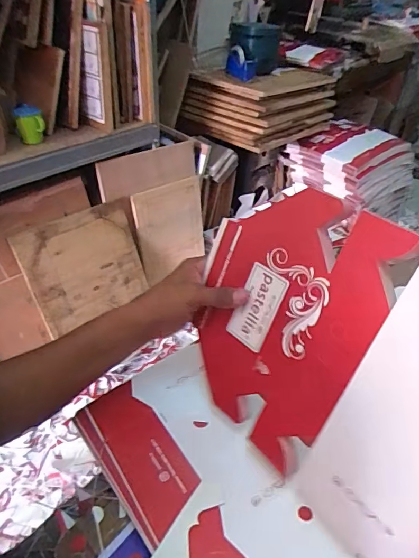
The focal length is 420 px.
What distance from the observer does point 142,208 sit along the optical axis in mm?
1608

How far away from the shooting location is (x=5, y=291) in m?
1.339

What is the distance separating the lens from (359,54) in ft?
7.545

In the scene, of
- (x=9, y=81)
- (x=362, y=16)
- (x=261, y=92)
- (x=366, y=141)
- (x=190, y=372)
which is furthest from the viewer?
(x=362, y=16)

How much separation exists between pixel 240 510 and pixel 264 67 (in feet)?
5.745

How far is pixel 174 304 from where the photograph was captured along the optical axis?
1.544 ft

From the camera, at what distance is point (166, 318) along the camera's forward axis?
0.481 m

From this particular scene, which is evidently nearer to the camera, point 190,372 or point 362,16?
point 190,372

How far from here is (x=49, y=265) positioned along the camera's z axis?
1387mm

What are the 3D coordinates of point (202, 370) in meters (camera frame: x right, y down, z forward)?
(-0.010, 0.123, 0.566)

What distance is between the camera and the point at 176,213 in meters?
1.655

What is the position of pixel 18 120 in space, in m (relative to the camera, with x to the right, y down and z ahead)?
(-0.561, -0.465, 1.235)

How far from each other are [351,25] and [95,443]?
2.608 metres

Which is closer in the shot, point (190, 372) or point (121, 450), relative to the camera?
point (121, 450)

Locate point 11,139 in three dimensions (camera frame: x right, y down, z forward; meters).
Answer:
(-0.610, -0.431, 1.295)

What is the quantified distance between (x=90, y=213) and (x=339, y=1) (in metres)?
1.801

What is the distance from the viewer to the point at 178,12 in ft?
5.382

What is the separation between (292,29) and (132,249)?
5.579 ft

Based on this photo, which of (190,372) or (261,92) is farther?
(261,92)

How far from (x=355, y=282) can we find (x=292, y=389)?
0.126 metres

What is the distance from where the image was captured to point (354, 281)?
0.380 meters

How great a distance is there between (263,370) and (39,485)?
105.0 centimetres

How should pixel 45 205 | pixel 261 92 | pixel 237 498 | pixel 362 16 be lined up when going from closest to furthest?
pixel 237 498, pixel 45 205, pixel 261 92, pixel 362 16
